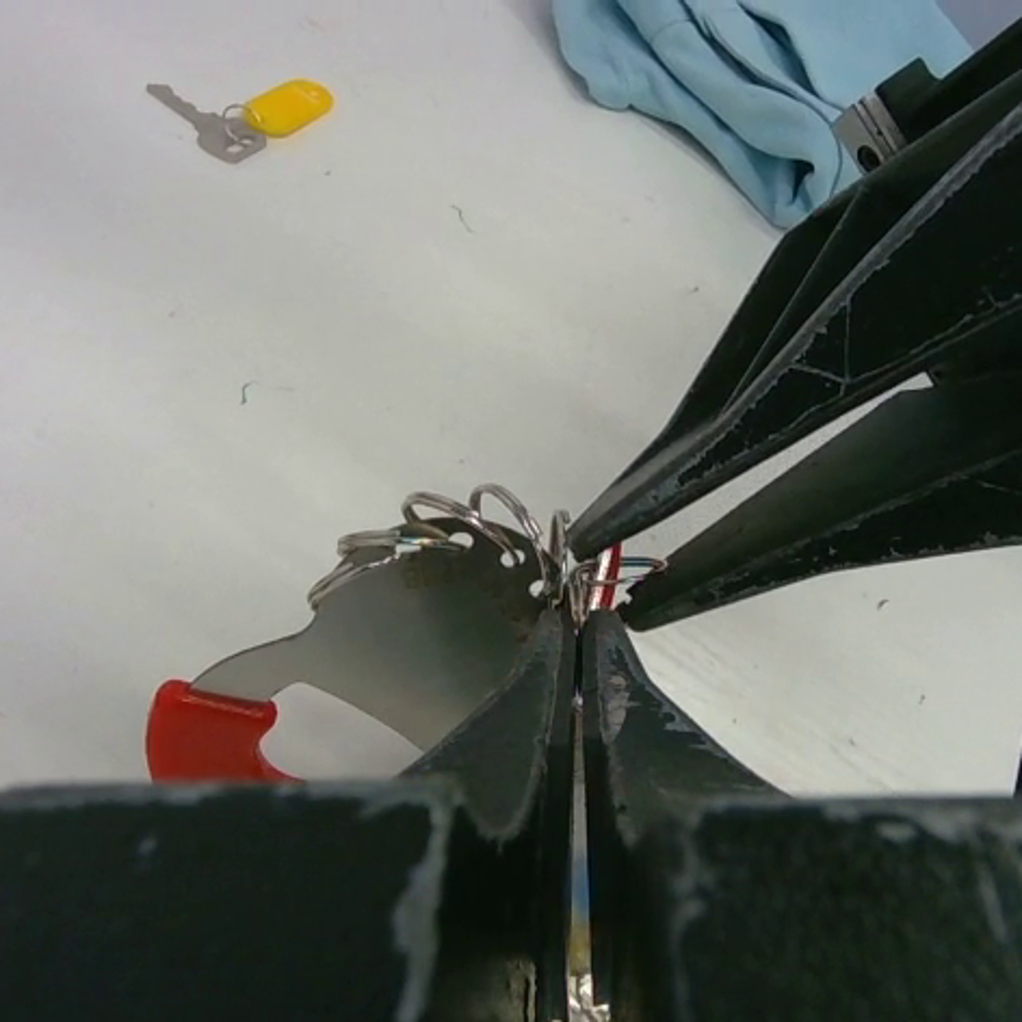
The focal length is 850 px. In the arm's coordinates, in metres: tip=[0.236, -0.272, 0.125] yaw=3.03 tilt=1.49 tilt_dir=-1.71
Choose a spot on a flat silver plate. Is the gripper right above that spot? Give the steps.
Flat silver plate: at (408, 650)
Where the gripper would land: (469, 805)
Offset right in the picture ≈ -0.029 m
Offset up in the picture ≈ -0.005 m (measured in the arm's xy plane; from this camera angle, the point appears above the landing spot)
Picture right, in the arm's axes = (cos(yaw), sin(yaw)) = (cos(3.03), sin(3.03)) = (-0.994, 0.111)
Picture up, in the arm's axes = (-sin(yaw), cos(yaw)) = (-0.111, -0.994)
Move = offset right × picture right + offset up × picture up = -0.029 × (-0.994, 0.111) + (-0.005) × (-0.111, -0.994) = (0.029, 0.002) m
New position = tip + move = (0.236, -0.272) + (0.029, 0.002) = (0.265, -0.270) m
Length of the move = √(0.029² + 0.002²) = 0.029 m
Lined up (within 0.02 m)? 0.029 ≥ 0.02, so no
